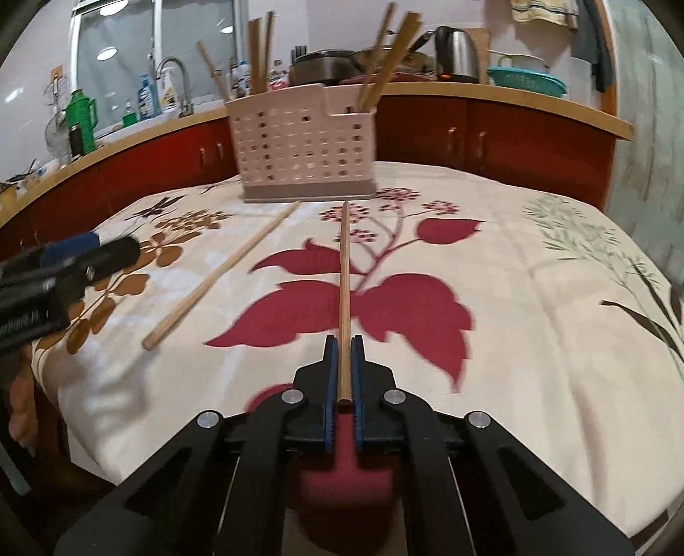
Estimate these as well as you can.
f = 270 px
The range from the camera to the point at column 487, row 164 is 0.556 m.
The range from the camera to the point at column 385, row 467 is 0.087 m.
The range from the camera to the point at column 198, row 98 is 1.157 m.
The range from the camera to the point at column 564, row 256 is 0.192 m.
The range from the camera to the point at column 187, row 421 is 0.104 m.
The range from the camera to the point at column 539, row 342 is 0.124 m.
